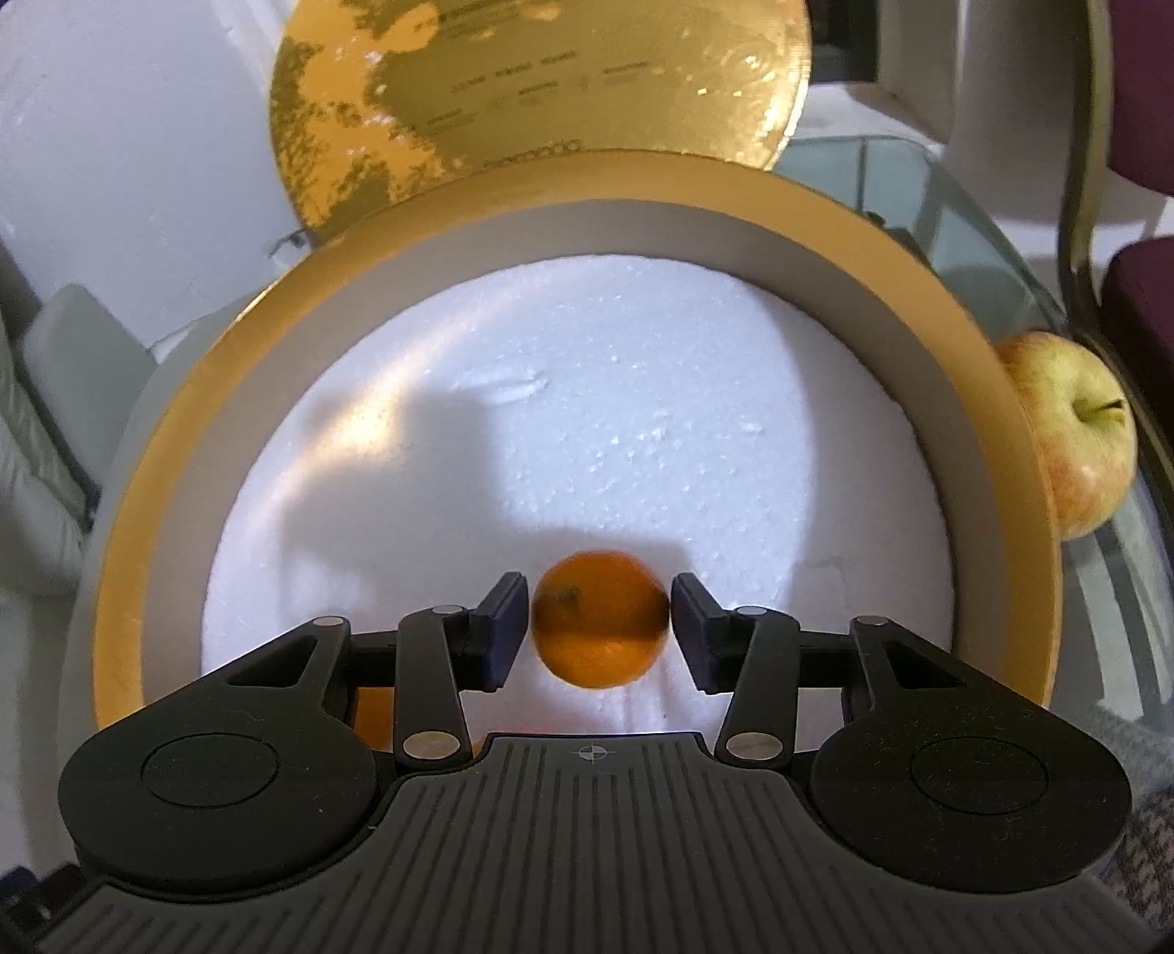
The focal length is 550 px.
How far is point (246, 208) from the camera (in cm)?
36.0
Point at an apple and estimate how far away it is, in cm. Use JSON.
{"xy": [1070, 422], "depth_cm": 13.1}
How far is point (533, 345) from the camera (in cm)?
26.2
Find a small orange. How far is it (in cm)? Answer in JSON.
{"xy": [601, 607], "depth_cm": 12.8}
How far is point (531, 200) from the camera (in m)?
0.257
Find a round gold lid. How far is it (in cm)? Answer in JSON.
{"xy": [389, 97], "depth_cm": 27.0}
